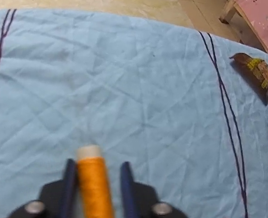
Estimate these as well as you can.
Next, the distance between the spot at pixel <17, 91> and the spot at pixel <231, 36>. I need it in m. Round it. Answer in JSON. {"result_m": 1.87}
Camera distance of the spot at pixel <193, 94> in m? Round it. Answer in JSON. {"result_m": 0.18}
What's the spatial distance between the spot at pixel <207, 160> and the spot at pixel <151, 26> in m? Round it. Answer in JSON. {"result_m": 0.14}
How much distance separates the camera from the spot at pixel <151, 26> in m? Round it. Answer in JSON. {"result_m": 0.20}
Is the spot at pixel <60, 132> at less than 0.32 m from the camera? Answer in JSON. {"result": true}
Say whether the spot at pixel <231, 36> is located less than 0.7 m from the camera that shot this. Answer in JSON. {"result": false}
